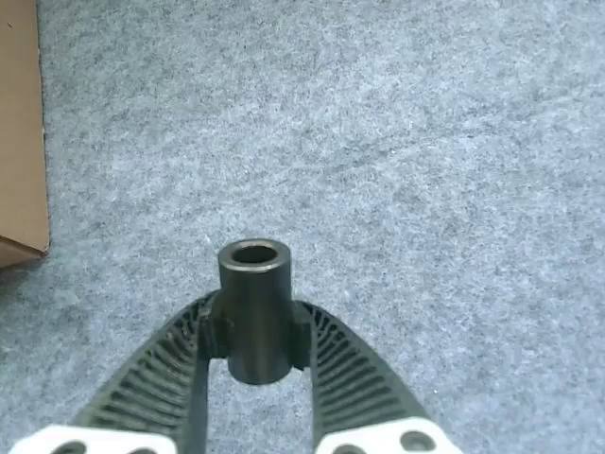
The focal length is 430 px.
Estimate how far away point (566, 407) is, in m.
0.146
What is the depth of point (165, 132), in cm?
20.4
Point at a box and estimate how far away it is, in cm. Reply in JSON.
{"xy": [19, 131], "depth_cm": 19.4}
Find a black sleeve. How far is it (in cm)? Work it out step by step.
Pixel: (254, 303)
Opposite edges: (212, 312), (292, 312)
Size in the image = 292 - 212 = 80 px
True size ≈ 2.0 cm
Depth = focal length * true size / size in the image = 430 * 2.0 / 80 = 10.8 cm
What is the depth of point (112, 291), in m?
0.182
